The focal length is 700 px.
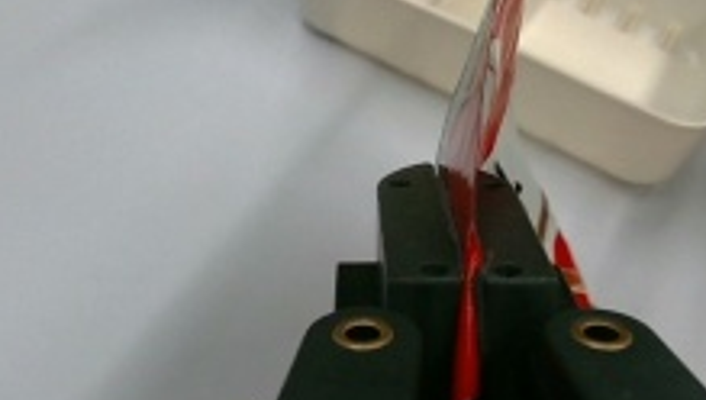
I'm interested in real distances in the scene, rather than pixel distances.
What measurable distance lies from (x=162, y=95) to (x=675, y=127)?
235 millimetres

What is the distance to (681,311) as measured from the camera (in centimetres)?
29.8

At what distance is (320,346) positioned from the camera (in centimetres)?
7.6

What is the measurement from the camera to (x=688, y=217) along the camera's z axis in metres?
0.334

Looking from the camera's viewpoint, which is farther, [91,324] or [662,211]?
[662,211]

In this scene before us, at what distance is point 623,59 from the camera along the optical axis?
40.4cm

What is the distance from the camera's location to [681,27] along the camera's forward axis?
40.1 cm

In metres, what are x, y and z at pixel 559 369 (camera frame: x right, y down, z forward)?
(0.021, 0.018, 0.070)

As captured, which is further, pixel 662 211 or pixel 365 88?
pixel 365 88

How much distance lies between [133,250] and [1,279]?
49 millimetres

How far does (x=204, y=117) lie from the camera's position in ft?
1.115

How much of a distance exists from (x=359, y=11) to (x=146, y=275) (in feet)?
0.543

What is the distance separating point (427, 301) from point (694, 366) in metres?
0.243

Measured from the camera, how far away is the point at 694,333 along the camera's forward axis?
291 millimetres

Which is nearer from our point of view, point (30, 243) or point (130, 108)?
point (30, 243)

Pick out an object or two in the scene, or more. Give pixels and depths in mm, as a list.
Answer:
- cream tray (678,98): 383 mm

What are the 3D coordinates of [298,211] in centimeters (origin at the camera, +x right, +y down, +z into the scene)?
(-2.3, 0.6, 31.0)

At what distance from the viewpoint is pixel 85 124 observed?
329 millimetres
